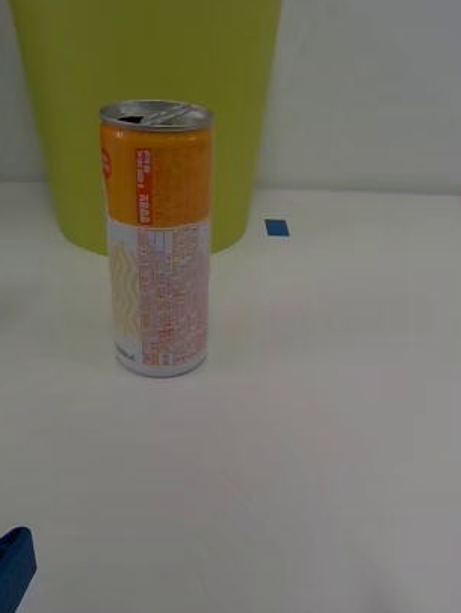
**Question:** From where the camera is, is the light green bin at (142, 49) the more distant one compared to the orange-and-white can at (157, 240)? (Y/N)
**Answer:** Y

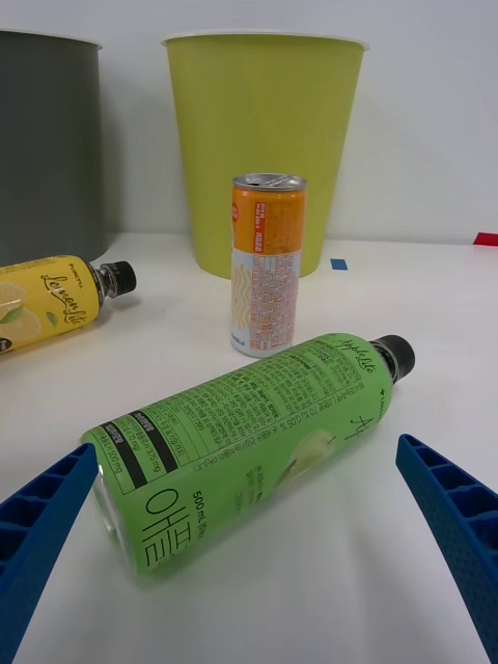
**Question:** From where the camera is, is the gray bin at (47, 145) the more distant one compared to the yellow-labelled bottle at (51, 300)? (Y/N)
**Answer:** Y

